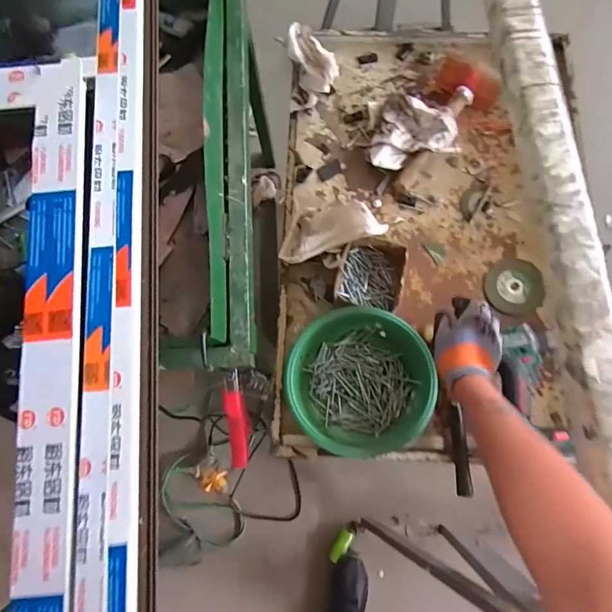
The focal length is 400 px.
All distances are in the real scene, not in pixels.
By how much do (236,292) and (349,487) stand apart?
0.856m

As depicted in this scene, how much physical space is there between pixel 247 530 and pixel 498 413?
1010mm

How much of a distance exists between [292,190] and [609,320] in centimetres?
52.5

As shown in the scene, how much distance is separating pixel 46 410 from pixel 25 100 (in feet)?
1.097

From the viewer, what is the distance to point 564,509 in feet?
1.098

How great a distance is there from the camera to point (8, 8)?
0.741 m

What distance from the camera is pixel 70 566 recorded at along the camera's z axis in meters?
0.356

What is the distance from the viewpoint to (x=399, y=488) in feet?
3.856

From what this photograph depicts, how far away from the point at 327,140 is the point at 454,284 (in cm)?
37.4

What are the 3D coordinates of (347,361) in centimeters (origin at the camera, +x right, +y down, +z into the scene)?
(7.0, 9.4, 68.0)

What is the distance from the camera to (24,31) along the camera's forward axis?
2.418 ft

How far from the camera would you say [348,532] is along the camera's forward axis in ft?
3.757

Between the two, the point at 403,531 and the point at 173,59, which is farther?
the point at 403,531

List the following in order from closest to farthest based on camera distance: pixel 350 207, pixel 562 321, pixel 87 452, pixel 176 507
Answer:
1. pixel 87 452
2. pixel 562 321
3. pixel 350 207
4. pixel 176 507

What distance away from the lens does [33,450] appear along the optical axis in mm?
370

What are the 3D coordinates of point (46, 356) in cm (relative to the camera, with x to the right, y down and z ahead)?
(-25.0, 4.9, 39.1)

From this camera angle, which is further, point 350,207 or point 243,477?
point 243,477

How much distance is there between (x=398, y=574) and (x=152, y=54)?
131.2 centimetres

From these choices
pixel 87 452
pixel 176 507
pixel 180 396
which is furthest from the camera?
pixel 176 507

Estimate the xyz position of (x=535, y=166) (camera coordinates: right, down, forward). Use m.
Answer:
(0.291, -0.177, 0.511)

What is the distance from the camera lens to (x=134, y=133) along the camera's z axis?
0.476 meters

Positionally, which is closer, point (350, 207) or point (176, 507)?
point (350, 207)

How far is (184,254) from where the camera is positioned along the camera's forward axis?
694 millimetres
